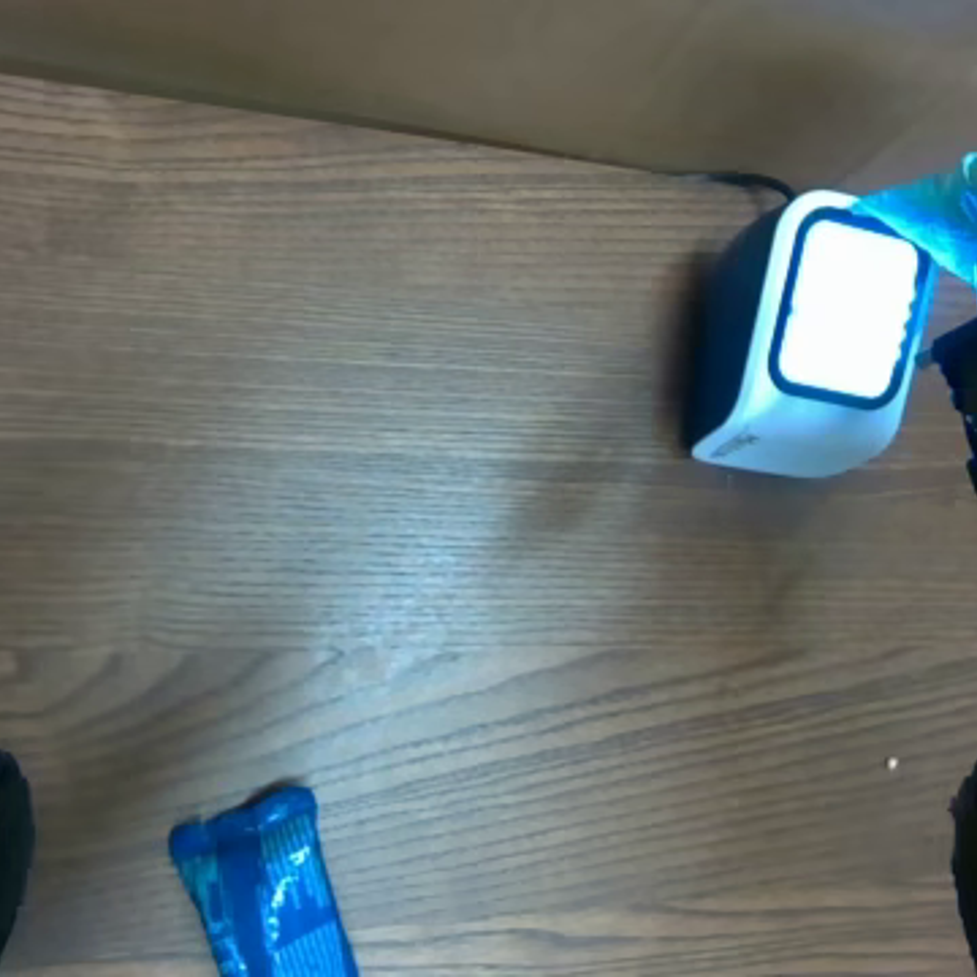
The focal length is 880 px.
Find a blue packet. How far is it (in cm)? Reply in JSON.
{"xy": [245, 856], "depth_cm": 35.3}
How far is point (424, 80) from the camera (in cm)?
41.1
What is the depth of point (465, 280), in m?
0.441
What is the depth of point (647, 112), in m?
0.437
